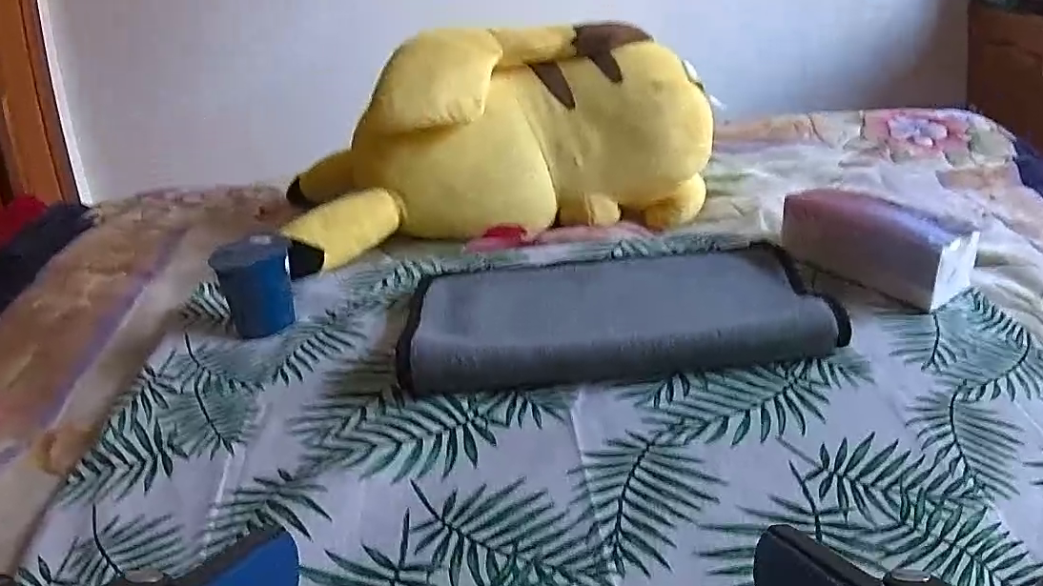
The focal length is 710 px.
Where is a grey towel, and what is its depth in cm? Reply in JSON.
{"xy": [622, 320], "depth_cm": 46.9}
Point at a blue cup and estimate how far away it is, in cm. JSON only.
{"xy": [251, 269], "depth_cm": 49.8}
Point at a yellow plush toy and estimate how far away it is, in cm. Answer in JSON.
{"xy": [479, 131], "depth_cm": 67.2}
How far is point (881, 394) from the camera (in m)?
0.403
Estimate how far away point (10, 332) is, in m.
0.546
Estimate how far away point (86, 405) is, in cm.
47.8
